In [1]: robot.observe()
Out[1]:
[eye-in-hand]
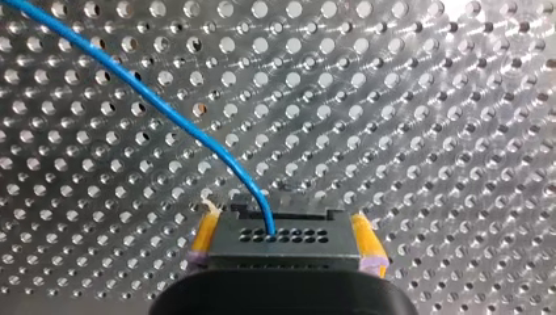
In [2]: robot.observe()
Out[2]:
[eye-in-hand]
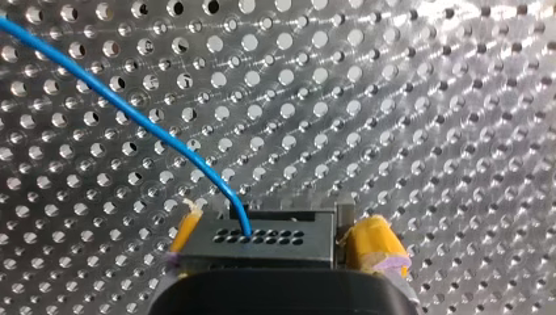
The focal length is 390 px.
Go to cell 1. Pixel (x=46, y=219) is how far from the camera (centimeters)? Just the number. 29.2
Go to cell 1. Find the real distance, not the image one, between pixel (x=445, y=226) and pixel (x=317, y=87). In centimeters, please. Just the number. 13.3
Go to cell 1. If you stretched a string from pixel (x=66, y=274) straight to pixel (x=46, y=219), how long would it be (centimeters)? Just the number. 4.9
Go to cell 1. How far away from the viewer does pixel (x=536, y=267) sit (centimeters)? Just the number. 28.7
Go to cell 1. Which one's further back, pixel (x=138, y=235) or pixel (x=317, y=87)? pixel (x=138, y=235)
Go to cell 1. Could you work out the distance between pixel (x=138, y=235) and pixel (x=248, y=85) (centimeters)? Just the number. 13.9
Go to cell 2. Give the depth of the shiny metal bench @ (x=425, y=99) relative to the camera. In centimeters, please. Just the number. 23.7
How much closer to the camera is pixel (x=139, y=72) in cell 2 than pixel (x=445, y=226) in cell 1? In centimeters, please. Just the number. 4.4
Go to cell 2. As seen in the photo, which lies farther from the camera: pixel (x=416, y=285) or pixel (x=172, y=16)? pixel (x=416, y=285)
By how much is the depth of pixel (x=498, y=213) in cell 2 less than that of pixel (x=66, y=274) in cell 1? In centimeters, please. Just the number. 4.7
